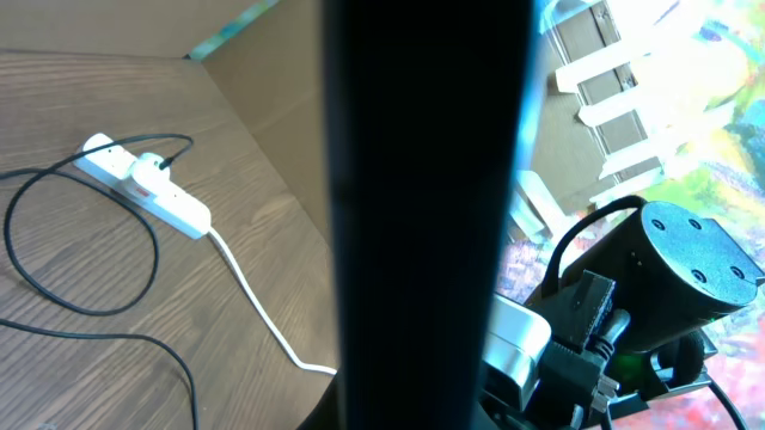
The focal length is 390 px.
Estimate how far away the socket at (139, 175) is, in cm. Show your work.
Real size: about 18.6 cm
Edge pixels: (100, 151), (211, 219)
Size in pixels = sqrt((211 - 100)^2 + (219 - 151)^2) = 130 px
Distance = focal length * real size / size in pixels = 390 * 18.6 / 130 = 55.8 cm
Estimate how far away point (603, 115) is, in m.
0.93
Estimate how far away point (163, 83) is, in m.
0.77
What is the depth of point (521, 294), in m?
1.11
